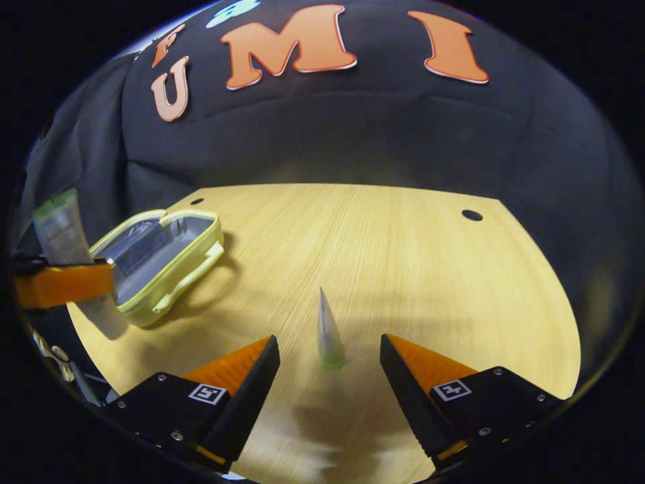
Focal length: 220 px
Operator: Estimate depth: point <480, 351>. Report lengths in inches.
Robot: about 6.8 inches
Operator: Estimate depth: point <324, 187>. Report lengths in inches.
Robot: about 24.0 inches
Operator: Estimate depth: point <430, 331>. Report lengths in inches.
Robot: about 8.6 inches
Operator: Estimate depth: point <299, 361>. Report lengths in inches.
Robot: about 8.3 inches
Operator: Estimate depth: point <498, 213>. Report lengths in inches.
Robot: about 16.3 inches
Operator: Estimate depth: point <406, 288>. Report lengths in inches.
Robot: about 11.1 inches
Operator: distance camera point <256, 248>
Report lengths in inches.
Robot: about 16.0 inches
